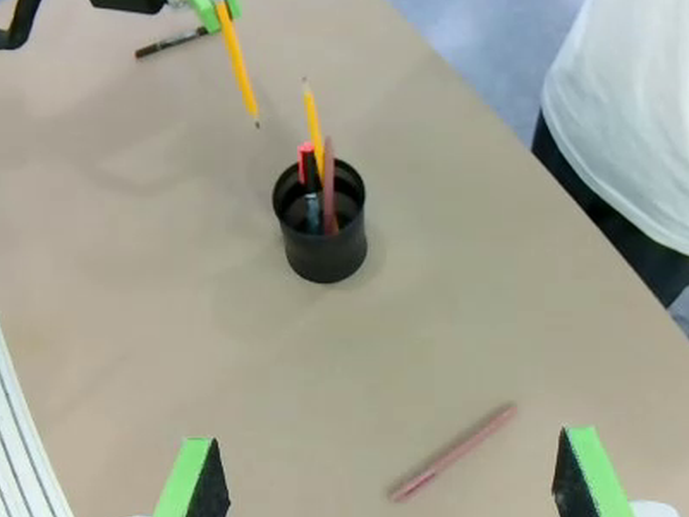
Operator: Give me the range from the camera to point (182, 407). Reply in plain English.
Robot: The z-distance from the camera to point (182, 407) is 0.561 m.
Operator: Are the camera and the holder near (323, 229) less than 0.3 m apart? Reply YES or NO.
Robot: NO.
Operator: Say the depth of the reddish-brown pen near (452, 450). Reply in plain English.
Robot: From the lens, the reddish-brown pen near (452, 450) is about 0.526 m away.
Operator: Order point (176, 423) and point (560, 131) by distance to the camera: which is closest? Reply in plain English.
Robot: Of point (176, 423) and point (560, 131), nearest the camera position is point (176, 423).
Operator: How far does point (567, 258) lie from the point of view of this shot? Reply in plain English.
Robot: From the look of it, point (567, 258) is 0.607 m from the camera.
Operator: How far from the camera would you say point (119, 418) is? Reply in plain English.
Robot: Point (119, 418) appears at a camera distance of 0.559 m.
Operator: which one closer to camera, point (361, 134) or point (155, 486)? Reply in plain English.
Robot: Looking at point (361, 134) and point (155, 486), what sits nearer the lens is point (155, 486).
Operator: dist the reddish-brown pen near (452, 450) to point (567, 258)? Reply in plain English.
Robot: Between the reddish-brown pen near (452, 450) and point (567, 258), the distance is 0.230 m.
